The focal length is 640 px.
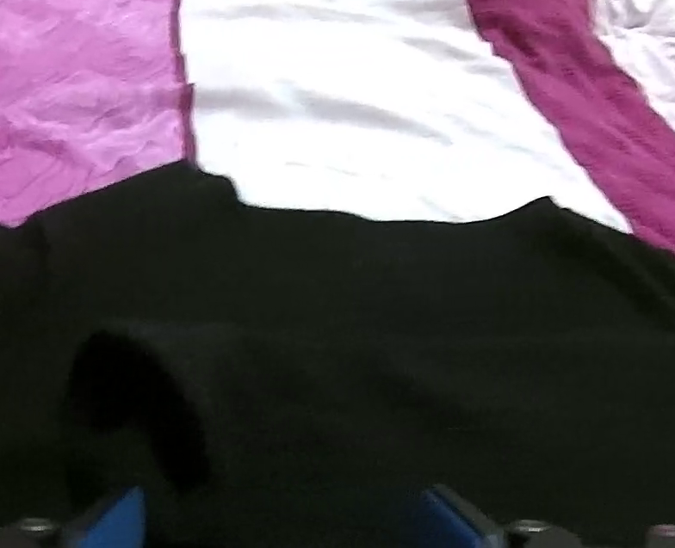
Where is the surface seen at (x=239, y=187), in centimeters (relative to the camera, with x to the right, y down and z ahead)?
(-5.5, -5.0, 36.0)

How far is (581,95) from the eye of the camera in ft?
1.859

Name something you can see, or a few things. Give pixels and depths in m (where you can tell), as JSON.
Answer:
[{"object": "black fabric", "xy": [144, 387]}, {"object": "black garment", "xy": [445, 361], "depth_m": 0.269}]

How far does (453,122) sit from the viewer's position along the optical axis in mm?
471

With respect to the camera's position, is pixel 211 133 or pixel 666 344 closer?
pixel 666 344

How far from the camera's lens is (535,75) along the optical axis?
0.559m

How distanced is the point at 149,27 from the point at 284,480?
44.0 centimetres

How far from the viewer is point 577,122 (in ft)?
1.705

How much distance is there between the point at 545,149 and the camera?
481 millimetres

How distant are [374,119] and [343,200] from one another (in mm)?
102

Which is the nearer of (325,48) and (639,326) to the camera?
(639,326)

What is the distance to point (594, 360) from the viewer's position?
290 millimetres

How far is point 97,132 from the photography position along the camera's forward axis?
36.5 centimetres

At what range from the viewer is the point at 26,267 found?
25.3 cm

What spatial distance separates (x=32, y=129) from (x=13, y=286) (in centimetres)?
15.0

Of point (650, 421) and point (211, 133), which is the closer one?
point (650, 421)

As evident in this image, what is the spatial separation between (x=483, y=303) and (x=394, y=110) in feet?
0.642

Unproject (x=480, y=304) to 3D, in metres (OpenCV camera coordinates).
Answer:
(0.070, 0.014, 0.309)
